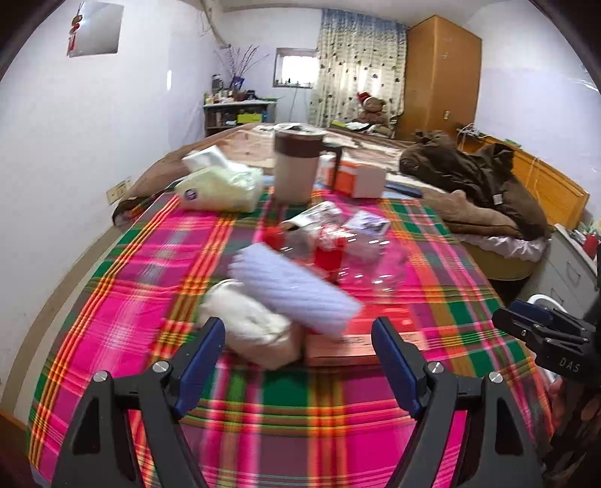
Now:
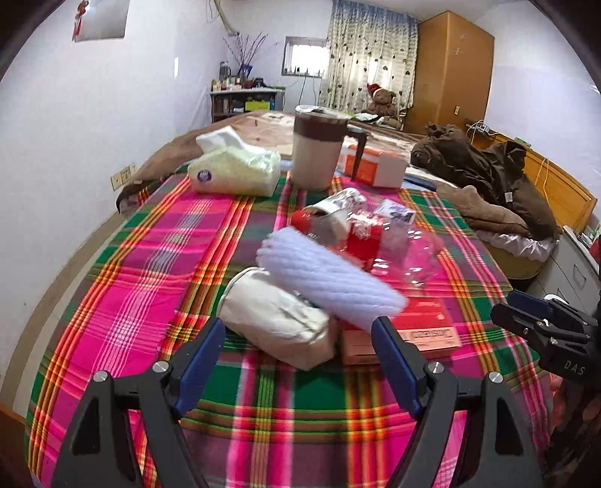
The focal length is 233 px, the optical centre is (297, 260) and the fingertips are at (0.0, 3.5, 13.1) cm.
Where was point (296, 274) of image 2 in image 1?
[260, 285]
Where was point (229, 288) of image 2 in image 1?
[206, 298]
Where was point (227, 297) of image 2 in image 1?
[203, 306]
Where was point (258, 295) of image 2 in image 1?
[230, 304]
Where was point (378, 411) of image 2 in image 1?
[342, 410]
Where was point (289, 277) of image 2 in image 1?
[256, 287]
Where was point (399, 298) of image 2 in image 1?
[355, 305]
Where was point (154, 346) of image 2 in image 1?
[144, 349]
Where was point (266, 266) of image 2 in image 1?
[238, 278]
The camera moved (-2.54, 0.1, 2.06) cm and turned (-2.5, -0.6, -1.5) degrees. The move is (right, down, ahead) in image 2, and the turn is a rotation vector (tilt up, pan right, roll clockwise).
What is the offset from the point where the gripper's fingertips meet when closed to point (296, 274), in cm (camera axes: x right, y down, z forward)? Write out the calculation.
In image 1: (260, 285)
Lens distortion: small
Without the rotation = (260, 285) rotated by (2.5, 0.6, 1.5) degrees = (262, 274)
Shift in x = 262 − 296 = -34 px
Pixels from centre = 262 − 297 = -35 px
Depth = (focal length × move right − pixels from centre × move ahead) / shift = (233 × (-2.54) − (-35) × 2.06) / (-34) = (-591.82 − (-72.1)) / (-34) = -519.72 / (-34) = 15.3 cm
Right of the camera = (x − centre x) × depth / focal length = (296 − 297) × 15.3 / 233 = -0.1 cm
Down from the camera = (y − centre y) × depth / focal length = (274 − 260) × 15.3 / 233 = 0.9 cm
From the fingertips = (right, down, depth) − fingertips = (-0.1, 0.9, 15.3) − (0.0, 3.5, 13.1) = (-0.1, -2.6, 2.2) cm
Would the fingertips close on that exact spot? no
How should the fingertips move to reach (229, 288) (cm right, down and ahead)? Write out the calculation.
In image 1: (206, 298)
Lens distortion: too large to triangulate
Estimated depth ≈ 17.5 cm
Right of the camera ≈ -5.3 cm
Down from the camera ≈ 2.2 cm
From the fingertips = (right, down, depth) − fingertips = (-5.3, 2.2, 17.5) − (0.0, 3.5, 13.1) = (-5.3, -1.3, 4.4) cm
Would the fingertips close on that exact spot? no
